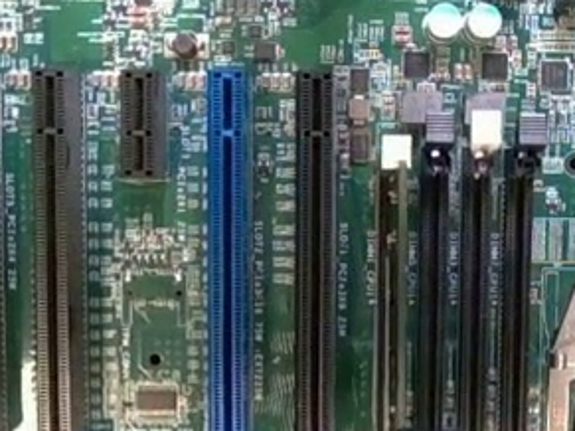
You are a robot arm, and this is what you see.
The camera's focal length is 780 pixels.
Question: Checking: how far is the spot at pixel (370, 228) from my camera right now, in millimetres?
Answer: 190 millimetres

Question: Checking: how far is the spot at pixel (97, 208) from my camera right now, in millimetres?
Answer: 197 millimetres

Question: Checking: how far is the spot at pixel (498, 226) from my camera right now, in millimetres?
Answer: 185 millimetres

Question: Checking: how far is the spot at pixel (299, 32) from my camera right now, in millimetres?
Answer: 190 millimetres

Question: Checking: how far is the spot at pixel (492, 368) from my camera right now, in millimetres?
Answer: 186 millimetres

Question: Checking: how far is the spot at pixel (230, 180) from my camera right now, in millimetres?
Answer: 186 millimetres

